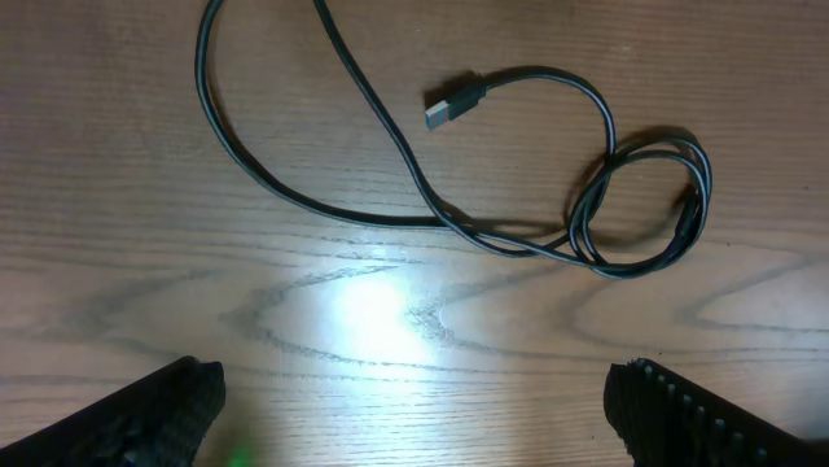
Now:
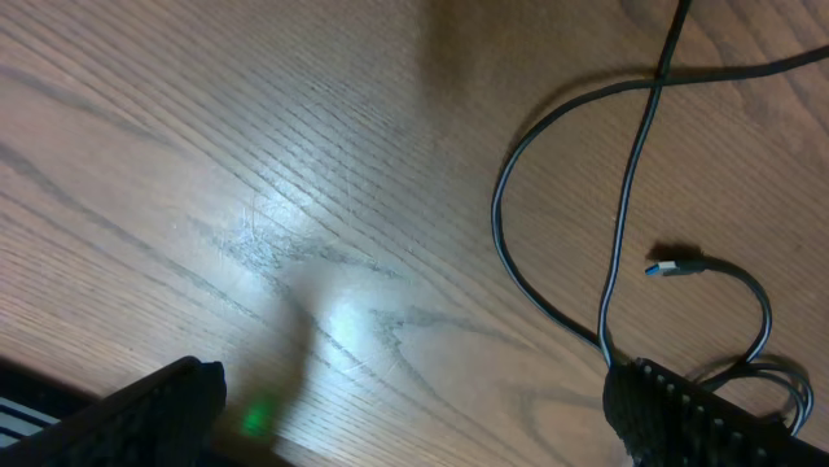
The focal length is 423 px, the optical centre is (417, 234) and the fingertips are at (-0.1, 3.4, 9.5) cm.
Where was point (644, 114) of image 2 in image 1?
out of view
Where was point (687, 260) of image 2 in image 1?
[457, 91]
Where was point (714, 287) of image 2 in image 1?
[516, 101]
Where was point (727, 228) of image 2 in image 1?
[483, 36]
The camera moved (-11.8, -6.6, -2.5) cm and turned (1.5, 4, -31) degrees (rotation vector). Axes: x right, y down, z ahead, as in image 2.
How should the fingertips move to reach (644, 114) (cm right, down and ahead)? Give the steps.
Match in image 1: out of view, so can't triangulate
Depth ≈ 22.1 cm
Right of the camera = (x - centre x) * depth / focal length = (644 - 417) * 22.1 / 423 = 11.9 cm
Down from the camera = (y - centre y) * depth / focal length = (114 - 234) * 22.1 / 423 = -6.3 cm
Offset = (right, down, depth) - fingertips = (11.9, -6.3, 22.1) - (-0.1, 3.4, 9.5) = (12.0, -9.7, 12.6) cm
Between the fingers? no
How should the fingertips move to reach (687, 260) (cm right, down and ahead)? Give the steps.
Match in image 1: (457, 91)
Lens distortion: small
With the camera's turn undone = (457, 91) rotated by (-1.5, -4, 31) degrees = (492, 137)
Parallax in x = 492 - 687 = -195 px
Pixels from centre = 492 - 417 = 75 px
Depth = (focal length * move right - pixels from centre * move ahead) / parallax = (423 * (-11.8) - 75 * (-2.5)) / (-195) = (-4991.4 - (-187.5)) / (-195) = -4803.9 / (-195) = 24.6 cm
Right of the camera ≈ 15.9 cm
Down from the camera ≈ 1.5 cm
Offset = (right, down, depth) - fingertips = (15.9, 1.5, 24.6) - (-0.1, 3.4, 9.5) = (16.0, -1.9, 15.1) cm
Between the fingers? no
